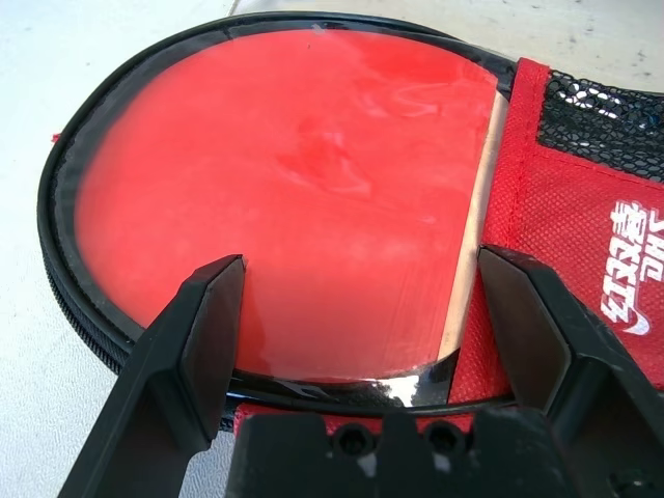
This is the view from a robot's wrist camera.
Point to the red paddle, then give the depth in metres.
292,197, 0.143 m
